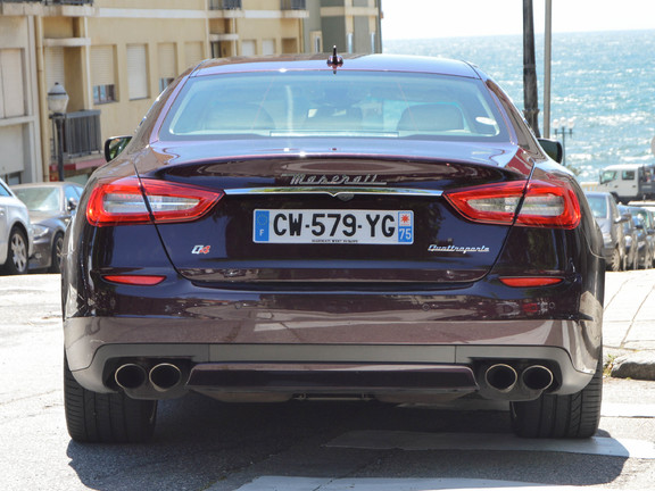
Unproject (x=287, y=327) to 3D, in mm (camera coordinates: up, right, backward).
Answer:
(-269, -132, -4555)

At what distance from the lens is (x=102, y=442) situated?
5418mm

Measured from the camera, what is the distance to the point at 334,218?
460 cm

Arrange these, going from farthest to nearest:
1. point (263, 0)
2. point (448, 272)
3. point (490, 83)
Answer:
point (263, 0), point (490, 83), point (448, 272)

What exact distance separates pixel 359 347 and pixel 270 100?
52.8 inches

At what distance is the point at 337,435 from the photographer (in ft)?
18.5

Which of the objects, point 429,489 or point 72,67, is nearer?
point 429,489

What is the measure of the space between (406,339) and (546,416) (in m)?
1.11

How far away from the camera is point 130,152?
205 inches

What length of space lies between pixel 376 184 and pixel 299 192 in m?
0.26

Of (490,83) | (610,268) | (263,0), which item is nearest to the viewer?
(490,83)

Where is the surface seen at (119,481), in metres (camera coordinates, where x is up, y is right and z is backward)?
(-0.82, -0.72, -4.87)

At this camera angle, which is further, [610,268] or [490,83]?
[610,268]

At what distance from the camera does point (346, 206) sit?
15.1 ft

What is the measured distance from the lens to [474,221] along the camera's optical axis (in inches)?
183

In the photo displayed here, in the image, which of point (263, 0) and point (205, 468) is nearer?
point (205, 468)

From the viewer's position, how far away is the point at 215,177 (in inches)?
183

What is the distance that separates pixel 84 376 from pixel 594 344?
178 cm

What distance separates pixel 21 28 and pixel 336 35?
78.3 feet

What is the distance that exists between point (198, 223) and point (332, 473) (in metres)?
1.06

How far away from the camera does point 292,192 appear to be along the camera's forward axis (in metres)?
4.59

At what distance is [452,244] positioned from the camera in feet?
15.2

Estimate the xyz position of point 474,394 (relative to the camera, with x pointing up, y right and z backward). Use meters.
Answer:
(-0.57, 0.56, -5.31)
